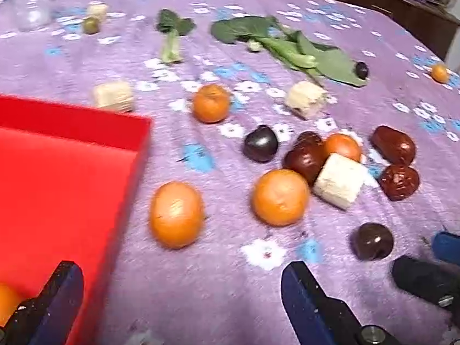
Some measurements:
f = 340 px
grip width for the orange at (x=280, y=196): 35 mm
